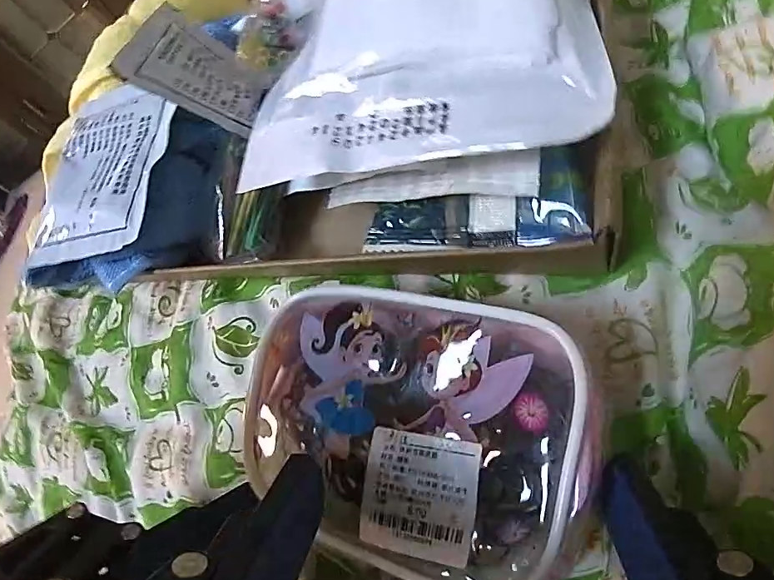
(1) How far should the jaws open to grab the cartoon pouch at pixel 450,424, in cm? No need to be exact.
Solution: 7 cm
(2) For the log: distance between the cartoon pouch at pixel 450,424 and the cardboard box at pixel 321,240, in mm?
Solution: 101 mm
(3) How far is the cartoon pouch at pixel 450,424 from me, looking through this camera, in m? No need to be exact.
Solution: 0.11 m
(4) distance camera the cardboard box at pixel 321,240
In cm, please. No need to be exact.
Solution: 18 cm
